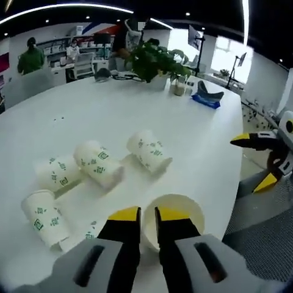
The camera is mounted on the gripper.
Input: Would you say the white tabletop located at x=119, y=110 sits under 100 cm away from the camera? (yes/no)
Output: Yes
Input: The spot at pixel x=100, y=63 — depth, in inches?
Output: 95.0 in
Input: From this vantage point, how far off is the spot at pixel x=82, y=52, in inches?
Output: 135.5 in
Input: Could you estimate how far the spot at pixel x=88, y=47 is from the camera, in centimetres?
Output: 347.2 cm
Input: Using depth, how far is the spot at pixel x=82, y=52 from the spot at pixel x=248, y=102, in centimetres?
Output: 639.2 cm
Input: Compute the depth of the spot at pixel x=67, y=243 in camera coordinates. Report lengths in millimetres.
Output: 121 mm
